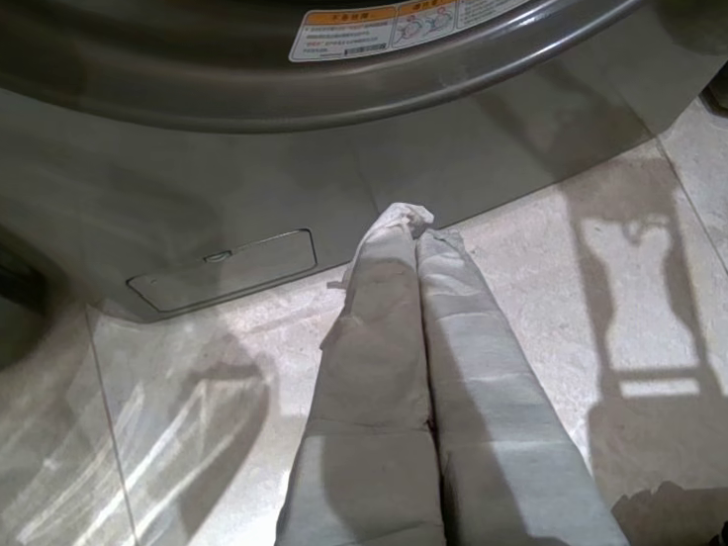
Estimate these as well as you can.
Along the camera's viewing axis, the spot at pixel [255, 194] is 0.48 m out.
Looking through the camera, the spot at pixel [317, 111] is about 0.41 m away.
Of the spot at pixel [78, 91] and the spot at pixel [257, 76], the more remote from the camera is the spot at pixel [257, 76].
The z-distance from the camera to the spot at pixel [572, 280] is 0.70 m.
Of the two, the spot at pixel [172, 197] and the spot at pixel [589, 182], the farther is the spot at pixel [589, 182].
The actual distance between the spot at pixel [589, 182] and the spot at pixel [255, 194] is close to 0.43 m.
